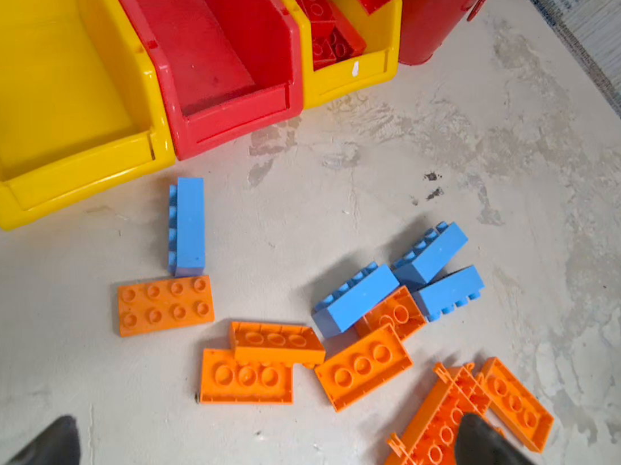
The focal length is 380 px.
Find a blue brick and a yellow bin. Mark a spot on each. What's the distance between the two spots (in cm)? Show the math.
Blue brick: pixel (372, 285), depth ~ 29.1 cm
Yellow bin: pixel (36, 70), depth ~ 31.2 cm
Difference in the image plane ~ 31.2 cm
Depth difference = 31.2 - 29.1 = 2.1 cm
Distance = sqrt(difference in the image plane**2 + depth difference**2) = sqrt(31.2**2 + 2.1**2) = 31.3 cm
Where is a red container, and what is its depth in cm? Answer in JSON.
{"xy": [217, 30], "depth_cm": 37.9}
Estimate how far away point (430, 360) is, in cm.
31.6
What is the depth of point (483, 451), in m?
0.086
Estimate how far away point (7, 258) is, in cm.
26.0
